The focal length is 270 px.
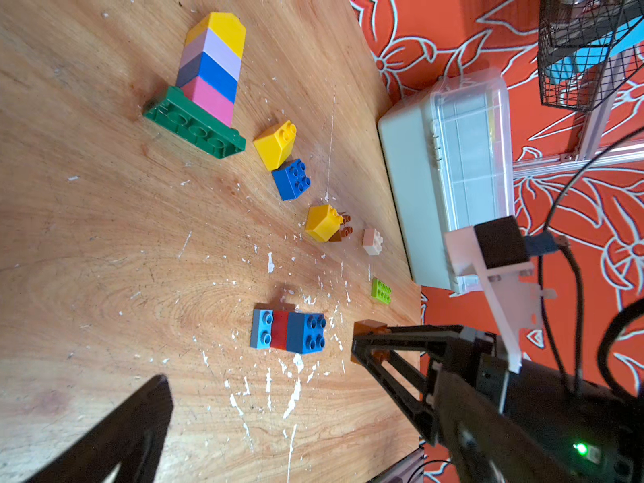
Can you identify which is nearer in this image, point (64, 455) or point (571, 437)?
point (64, 455)

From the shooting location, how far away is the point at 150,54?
0.178 metres

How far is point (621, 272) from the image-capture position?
659 mm

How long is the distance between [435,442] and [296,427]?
155 millimetres

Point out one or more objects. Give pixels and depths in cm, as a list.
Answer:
- tower (209,76): 18.4 cm

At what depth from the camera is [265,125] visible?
10.79 inches

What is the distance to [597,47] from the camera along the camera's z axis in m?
0.361

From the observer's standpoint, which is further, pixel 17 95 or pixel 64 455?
pixel 17 95

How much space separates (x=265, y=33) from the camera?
28.1cm

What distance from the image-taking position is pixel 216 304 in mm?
213

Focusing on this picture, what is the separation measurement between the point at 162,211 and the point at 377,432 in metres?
0.480

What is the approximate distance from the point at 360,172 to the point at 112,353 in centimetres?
41.6

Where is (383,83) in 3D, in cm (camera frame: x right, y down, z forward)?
(13.3, -32.8, 60.2)

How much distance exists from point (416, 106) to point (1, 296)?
0.559 meters

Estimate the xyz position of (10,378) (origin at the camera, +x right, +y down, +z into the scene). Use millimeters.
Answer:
(-144, 60, 116)

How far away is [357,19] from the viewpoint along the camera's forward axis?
0.508 metres

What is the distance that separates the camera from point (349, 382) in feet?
1.319

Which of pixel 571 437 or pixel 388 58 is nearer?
pixel 571 437
